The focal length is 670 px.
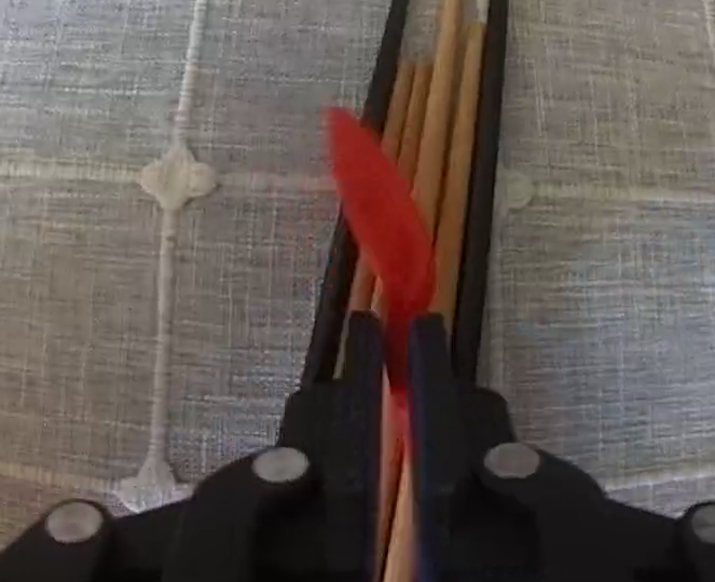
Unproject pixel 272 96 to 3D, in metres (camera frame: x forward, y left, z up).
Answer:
(0.151, 0.020, 0.045)

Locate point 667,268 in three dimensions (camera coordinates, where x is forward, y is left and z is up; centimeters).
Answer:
(15.2, -7.6, 0.3)

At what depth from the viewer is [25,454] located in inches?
5.28

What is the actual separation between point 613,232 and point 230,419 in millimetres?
99

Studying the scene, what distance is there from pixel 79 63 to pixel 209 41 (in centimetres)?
3.4

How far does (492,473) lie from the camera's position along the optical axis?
0.272 feet

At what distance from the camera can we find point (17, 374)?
0.137m

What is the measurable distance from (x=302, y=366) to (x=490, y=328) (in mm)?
42

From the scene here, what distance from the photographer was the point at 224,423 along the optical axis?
0.139 m

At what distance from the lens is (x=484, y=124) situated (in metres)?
0.150

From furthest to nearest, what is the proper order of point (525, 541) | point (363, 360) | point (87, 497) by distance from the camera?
point (87, 497) → point (363, 360) → point (525, 541)

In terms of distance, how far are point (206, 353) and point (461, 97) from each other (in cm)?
8.3

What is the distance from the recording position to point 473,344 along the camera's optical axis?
5.65 inches

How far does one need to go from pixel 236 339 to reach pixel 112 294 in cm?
3.0

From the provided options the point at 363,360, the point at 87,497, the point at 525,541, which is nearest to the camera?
the point at 525,541

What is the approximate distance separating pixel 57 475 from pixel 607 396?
4.95 inches

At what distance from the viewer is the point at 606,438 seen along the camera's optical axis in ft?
0.475

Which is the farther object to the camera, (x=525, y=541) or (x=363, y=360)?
(x=363, y=360)

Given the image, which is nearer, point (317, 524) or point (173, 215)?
point (317, 524)

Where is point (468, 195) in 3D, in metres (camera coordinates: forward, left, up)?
(0.148, -0.025, 0.021)

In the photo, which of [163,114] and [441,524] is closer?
[441,524]

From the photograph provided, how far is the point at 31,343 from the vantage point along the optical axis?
138 mm

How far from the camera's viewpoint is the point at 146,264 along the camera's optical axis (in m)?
0.143
